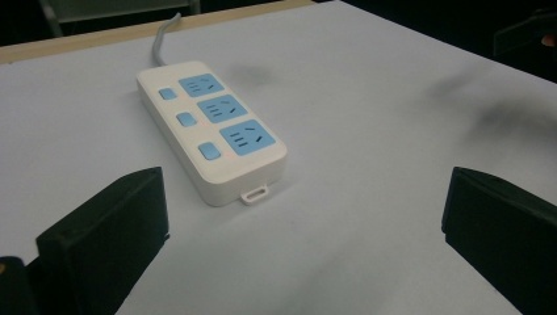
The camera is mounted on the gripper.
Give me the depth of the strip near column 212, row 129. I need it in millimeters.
230
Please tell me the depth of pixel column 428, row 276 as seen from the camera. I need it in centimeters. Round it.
19
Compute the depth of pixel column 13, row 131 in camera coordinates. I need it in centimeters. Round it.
24
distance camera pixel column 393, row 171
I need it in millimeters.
263
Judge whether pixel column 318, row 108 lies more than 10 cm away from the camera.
yes
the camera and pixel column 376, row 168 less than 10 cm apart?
no
